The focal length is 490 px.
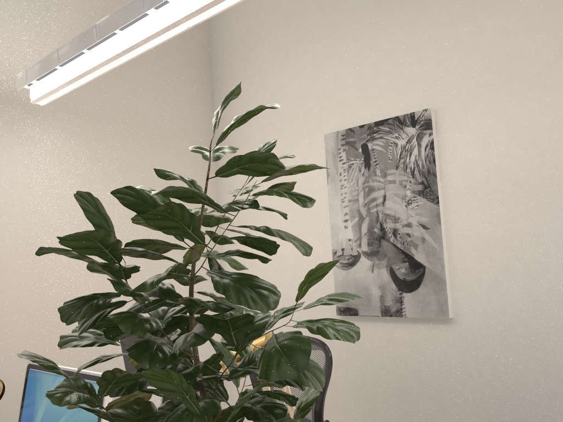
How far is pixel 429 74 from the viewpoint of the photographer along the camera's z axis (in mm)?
2827

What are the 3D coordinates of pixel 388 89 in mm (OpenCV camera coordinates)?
(656, -793, 2990)

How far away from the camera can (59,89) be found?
2.34 m

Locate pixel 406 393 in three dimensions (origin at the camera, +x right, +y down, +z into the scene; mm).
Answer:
(730, 1024, 2857)

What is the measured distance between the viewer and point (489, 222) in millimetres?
2593

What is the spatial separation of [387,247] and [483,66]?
113 centimetres

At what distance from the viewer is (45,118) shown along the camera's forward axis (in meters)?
2.88

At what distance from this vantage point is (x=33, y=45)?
2870 mm

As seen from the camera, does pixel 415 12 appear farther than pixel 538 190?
Yes

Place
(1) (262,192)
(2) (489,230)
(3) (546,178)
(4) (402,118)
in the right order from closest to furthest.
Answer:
(1) (262,192) → (3) (546,178) → (2) (489,230) → (4) (402,118)

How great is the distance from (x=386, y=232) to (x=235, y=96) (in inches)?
85.8

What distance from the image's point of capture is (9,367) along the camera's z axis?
259 cm

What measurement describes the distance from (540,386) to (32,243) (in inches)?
110

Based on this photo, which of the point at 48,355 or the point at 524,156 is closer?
the point at 524,156

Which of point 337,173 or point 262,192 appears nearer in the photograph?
point 262,192

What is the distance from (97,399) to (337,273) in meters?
2.49

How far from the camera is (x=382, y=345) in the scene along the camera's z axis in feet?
9.71

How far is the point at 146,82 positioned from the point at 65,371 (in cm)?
250

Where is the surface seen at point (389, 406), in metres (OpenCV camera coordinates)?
(0.65, 1.13, 2.92)

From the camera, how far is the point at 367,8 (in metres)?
3.10

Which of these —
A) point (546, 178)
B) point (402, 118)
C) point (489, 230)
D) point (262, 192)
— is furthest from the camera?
point (402, 118)

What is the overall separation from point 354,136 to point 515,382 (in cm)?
165

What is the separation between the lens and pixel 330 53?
10.7 ft
